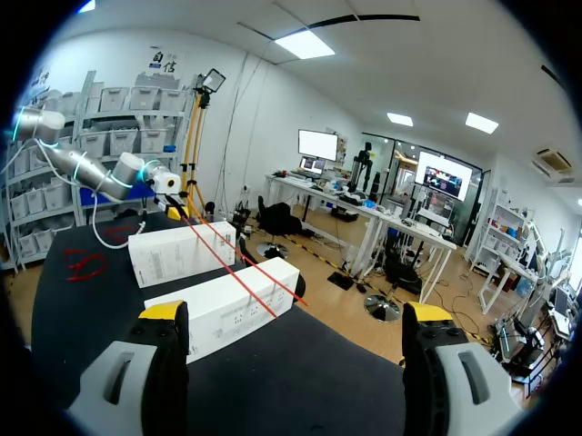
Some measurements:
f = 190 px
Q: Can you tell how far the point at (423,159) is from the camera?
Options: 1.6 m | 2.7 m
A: 1.6 m
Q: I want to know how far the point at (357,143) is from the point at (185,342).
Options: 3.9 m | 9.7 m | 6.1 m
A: 6.1 m
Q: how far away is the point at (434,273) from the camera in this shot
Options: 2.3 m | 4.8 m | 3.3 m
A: 2.3 m
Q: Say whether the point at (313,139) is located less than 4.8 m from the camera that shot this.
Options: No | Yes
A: Yes
